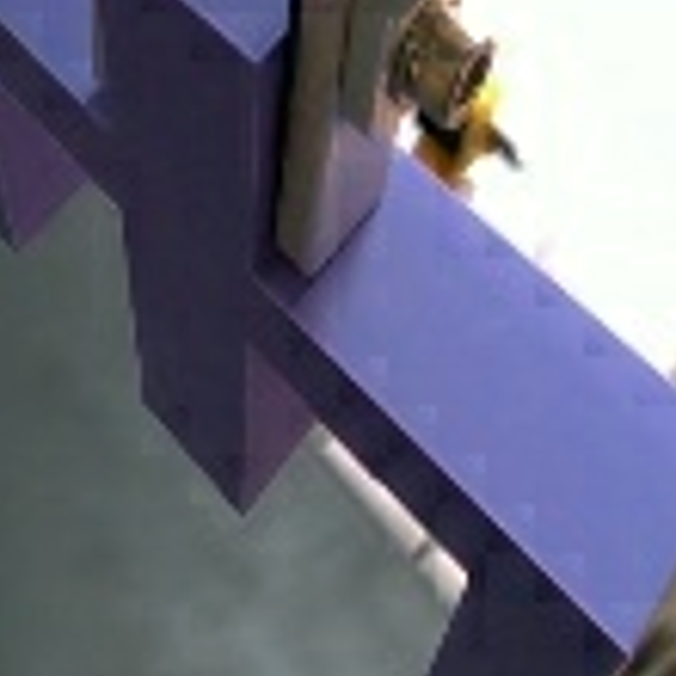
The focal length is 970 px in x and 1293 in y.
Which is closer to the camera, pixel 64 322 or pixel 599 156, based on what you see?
pixel 64 322

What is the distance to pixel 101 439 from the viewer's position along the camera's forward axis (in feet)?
1.66

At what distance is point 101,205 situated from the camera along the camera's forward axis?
566 millimetres

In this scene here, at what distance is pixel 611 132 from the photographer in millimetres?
585

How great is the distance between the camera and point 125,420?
0.51 m

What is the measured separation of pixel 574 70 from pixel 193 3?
0.51m

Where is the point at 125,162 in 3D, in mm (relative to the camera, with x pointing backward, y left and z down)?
(-152, 34, -21)

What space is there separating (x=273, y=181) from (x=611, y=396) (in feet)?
0.17

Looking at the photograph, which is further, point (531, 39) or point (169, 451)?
point (531, 39)

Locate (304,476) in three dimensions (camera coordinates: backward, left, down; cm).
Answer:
(-51.6, 1.9, 5.5)

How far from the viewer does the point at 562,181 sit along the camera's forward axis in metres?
0.59

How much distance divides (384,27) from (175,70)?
3.3 cm

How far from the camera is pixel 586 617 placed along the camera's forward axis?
131mm

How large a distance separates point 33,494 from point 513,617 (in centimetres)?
39.2

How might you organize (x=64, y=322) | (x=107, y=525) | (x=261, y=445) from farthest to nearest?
1. (x=64, y=322)
2. (x=107, y=525)
3. (x=261, y=445)

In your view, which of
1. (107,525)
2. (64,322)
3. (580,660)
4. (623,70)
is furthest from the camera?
(623,70)

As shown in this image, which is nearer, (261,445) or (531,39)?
(261,445)

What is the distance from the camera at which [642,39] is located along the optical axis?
584 mm

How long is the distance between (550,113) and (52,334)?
1.015ft

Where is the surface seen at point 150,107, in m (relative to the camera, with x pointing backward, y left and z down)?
(-0.139, 0.028, -0.025)

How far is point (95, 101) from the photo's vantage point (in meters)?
0.16

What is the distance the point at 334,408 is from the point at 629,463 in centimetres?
4.1

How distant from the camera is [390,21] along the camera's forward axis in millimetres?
111
